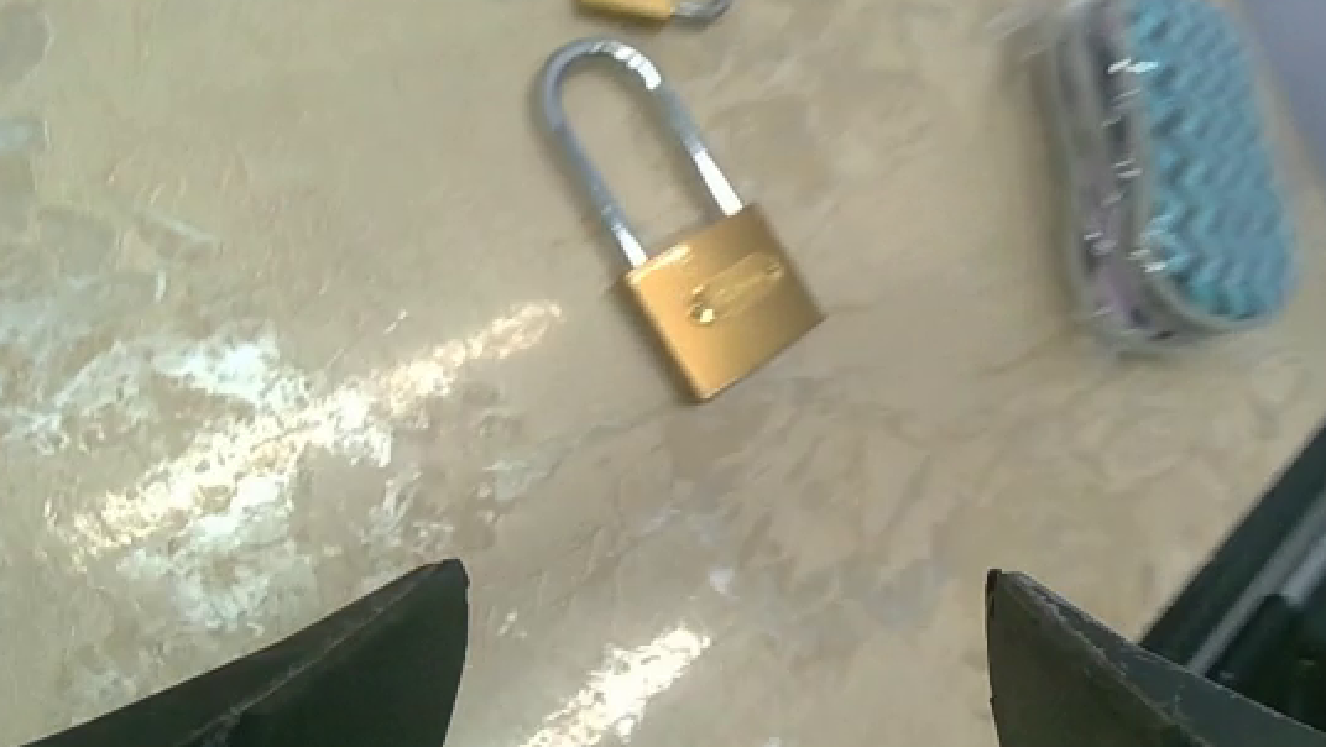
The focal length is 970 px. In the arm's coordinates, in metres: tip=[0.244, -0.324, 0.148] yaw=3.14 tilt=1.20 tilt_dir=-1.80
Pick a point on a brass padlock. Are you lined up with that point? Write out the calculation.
Brass padlock: pixel (723, 298)
Where the gripper would land if lowered straight down: (492, 652)
Gap right in the image ≈ 0.058 m
Gap up in the image ≈ 0.110 m
Image right, in the arm's axes = (cos(yaw), sin(yaw)) = (cos(3.14), sin(3.14)) = (-1.000, 0.002)
Image up, in the arm's axes = (-sin(yaw), cos(yaw)) = (-0.002, -1.000)
Move = gap right × image right + gap up × image up = 0.058 × (-1.000, 0.002) + 0.110 × (-0.002, -1.000) = (-0.058, -0.110) m
Target = tip + move = (0.244, -0.324) + (-0.058, -0.110) = (0.186, -0.434) m
Distance to move = √((-0.058)² + (-0.110)²) = 0.124 m
Lined up (within 0.02 m)? 0.124 ≥ 0.02, so no
